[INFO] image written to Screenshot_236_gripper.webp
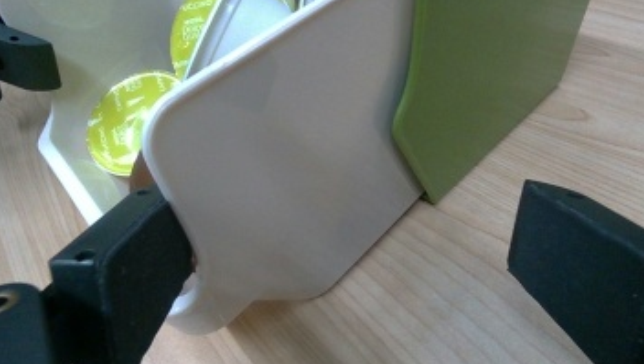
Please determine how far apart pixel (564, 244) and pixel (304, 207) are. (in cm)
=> 6.0 centimetres.
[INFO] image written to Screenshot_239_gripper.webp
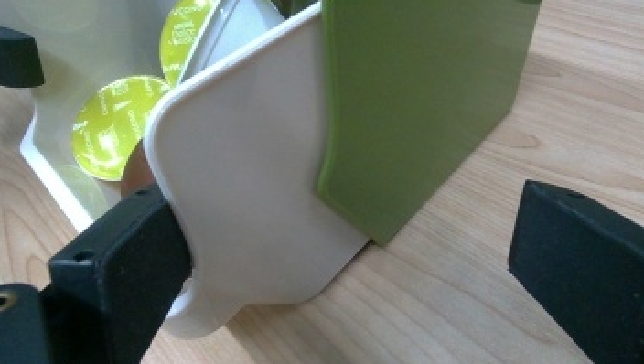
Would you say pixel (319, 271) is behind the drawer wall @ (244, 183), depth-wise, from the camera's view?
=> Yes.
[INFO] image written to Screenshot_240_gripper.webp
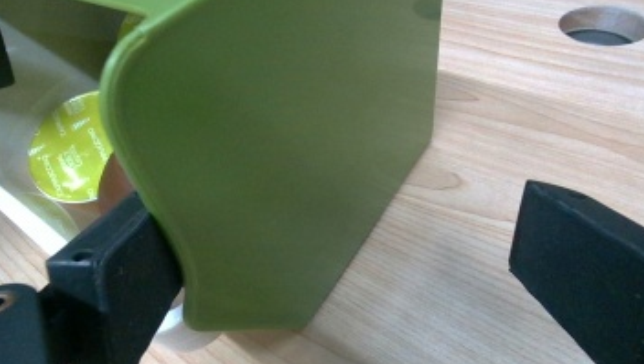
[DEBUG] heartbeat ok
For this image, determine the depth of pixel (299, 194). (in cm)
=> 11.9 centimetres.
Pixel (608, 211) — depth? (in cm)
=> 7.7 centimetres.
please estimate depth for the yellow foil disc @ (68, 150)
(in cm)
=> 16.6 centimetres.
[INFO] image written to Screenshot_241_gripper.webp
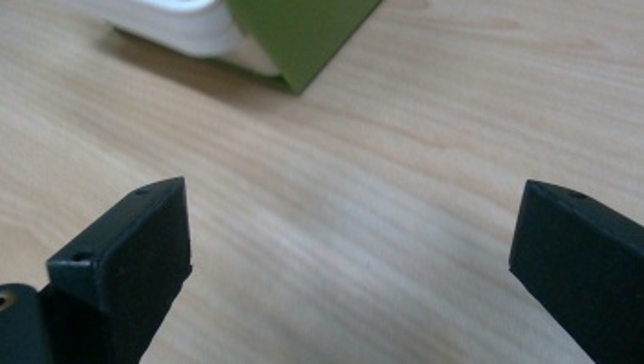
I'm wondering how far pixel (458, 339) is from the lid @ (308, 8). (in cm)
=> 13.6 centimetres.
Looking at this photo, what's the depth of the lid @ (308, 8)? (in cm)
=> 16.4 centimetres.
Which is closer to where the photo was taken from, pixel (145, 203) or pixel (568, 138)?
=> Pixel (145, 203).
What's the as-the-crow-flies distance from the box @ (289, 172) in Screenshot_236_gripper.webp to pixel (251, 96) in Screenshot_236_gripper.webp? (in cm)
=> 2.4 centimetres.
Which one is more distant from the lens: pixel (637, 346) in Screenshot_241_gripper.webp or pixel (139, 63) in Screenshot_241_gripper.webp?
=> Pixel (139, 63) in Screenshot_241_gripper.webp.
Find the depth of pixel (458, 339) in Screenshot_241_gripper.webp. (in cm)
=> 12.1 centimetres.
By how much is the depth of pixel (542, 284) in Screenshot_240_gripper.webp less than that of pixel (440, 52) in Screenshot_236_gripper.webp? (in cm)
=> 3.9 centimetres.
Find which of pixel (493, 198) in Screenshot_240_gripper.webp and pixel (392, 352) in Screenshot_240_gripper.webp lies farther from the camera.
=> Pixel (493, 198) in Screenshot_240_gripper.webp.
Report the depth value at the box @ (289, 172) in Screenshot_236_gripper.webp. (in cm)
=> 9.5 centimetres.
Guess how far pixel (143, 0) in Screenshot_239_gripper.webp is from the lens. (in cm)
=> 17.4 centimetres.
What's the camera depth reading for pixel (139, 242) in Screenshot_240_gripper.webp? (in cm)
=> 6.7 centimetres.
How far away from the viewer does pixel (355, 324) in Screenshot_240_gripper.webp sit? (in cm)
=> 15.6 centimetres.
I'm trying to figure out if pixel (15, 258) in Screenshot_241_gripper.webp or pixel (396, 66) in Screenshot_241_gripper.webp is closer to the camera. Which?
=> Pixel (15, 258) in Screenshot_241_gripper.webp.
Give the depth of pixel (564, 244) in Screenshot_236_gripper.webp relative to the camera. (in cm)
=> 8.1 centimetres.
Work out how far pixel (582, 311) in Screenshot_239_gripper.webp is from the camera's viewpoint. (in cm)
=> 7.7 centimetres.
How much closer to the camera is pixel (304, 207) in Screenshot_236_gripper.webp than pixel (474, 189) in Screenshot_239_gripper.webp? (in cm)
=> 8.8 centimetres.
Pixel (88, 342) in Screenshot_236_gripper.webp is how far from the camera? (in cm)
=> 6.1 centimetres.
